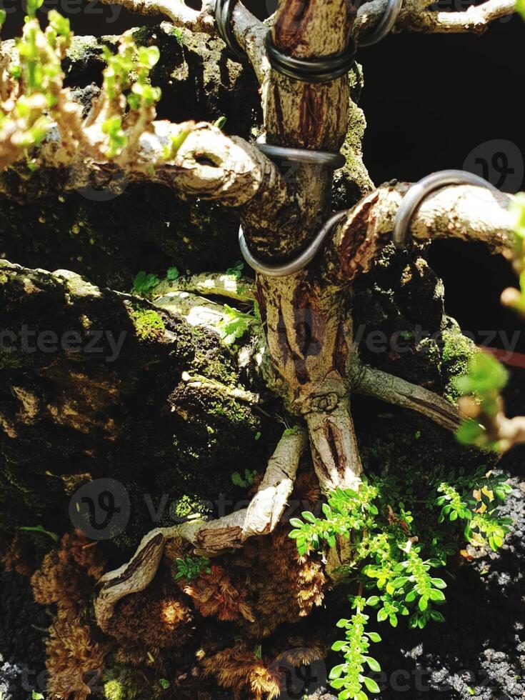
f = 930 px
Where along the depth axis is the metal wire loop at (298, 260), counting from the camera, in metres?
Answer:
0.344m
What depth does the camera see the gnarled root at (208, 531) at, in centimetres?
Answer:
39.2cm
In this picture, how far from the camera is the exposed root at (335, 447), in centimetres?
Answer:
39.1cm
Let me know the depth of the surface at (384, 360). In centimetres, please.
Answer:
41.3cm
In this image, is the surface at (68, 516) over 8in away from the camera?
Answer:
Yes
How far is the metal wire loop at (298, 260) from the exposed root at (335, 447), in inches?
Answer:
3.5in
